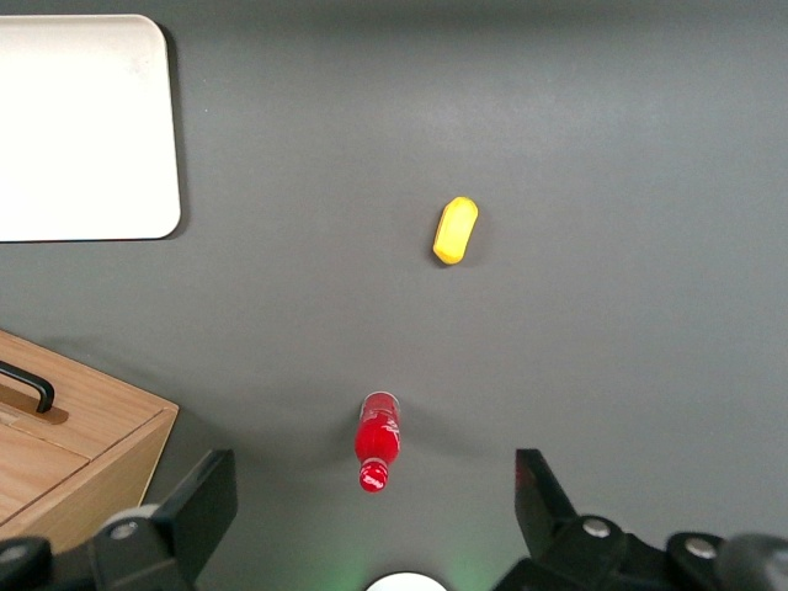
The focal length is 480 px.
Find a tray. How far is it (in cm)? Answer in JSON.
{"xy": [86, 123], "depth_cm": 58.2}
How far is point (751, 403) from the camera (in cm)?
66.2
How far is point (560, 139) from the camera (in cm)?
60.1
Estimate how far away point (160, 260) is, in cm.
61.2
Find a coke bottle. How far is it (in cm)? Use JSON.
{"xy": [378, 441], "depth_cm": 50.7}
